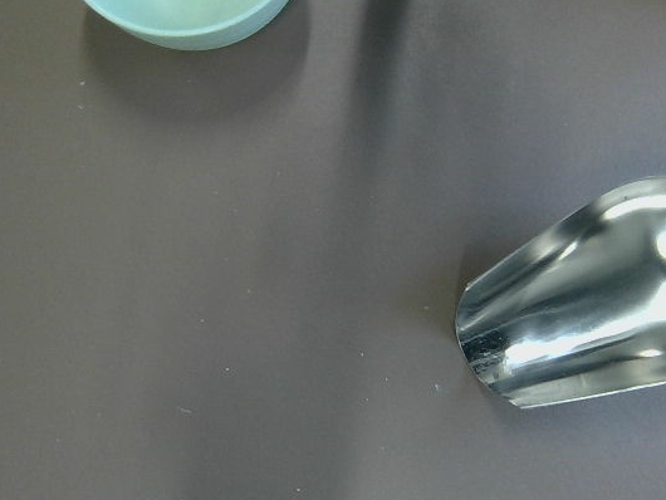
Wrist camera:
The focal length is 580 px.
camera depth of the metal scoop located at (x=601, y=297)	284 mm
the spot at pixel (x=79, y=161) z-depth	339 mm
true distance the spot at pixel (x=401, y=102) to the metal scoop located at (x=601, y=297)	150 mm
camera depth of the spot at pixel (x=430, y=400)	311 mm
